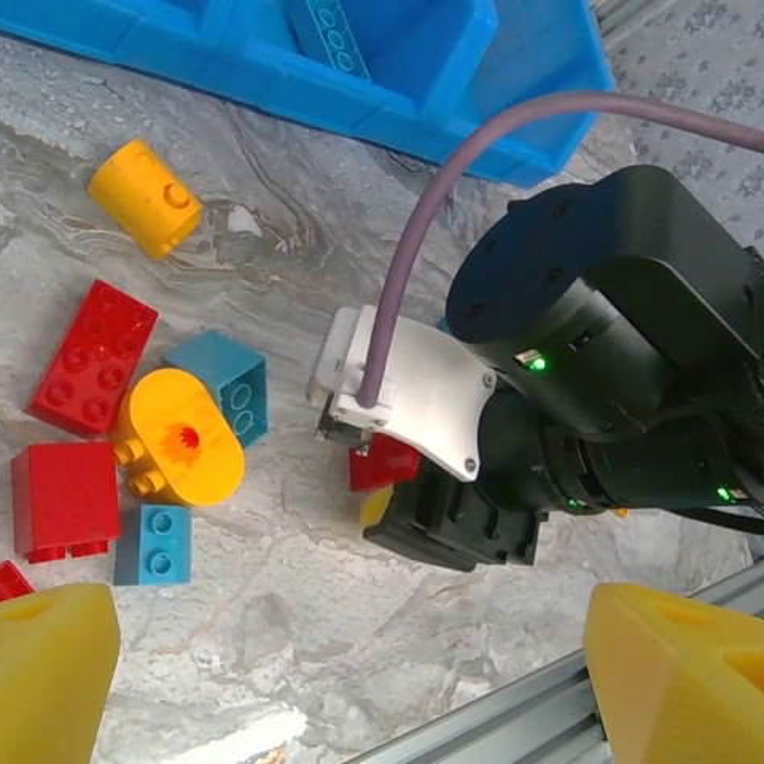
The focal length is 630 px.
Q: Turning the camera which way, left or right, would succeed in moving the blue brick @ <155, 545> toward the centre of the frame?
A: left
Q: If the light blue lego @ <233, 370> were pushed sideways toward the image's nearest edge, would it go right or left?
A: left
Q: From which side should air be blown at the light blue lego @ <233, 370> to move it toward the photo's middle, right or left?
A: left
